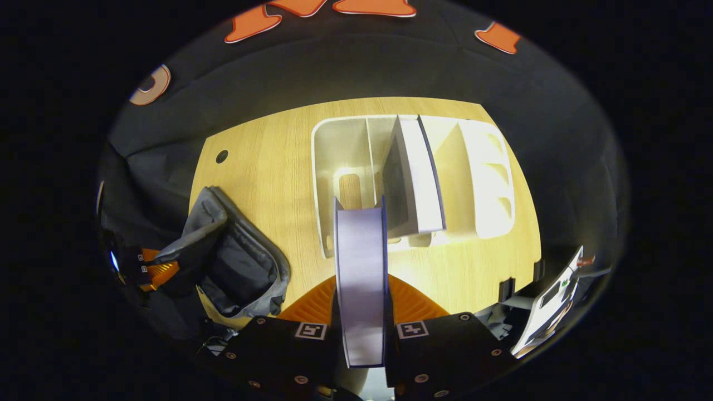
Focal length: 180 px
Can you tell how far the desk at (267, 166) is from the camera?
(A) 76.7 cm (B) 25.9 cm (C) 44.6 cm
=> C
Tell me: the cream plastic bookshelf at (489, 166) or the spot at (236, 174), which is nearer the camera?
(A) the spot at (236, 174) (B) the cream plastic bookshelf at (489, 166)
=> B
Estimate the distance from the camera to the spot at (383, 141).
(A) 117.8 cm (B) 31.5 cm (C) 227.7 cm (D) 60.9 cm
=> B
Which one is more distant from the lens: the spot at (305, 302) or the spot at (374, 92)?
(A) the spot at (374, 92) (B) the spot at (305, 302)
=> A
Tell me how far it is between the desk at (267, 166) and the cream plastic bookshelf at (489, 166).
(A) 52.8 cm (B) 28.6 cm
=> A
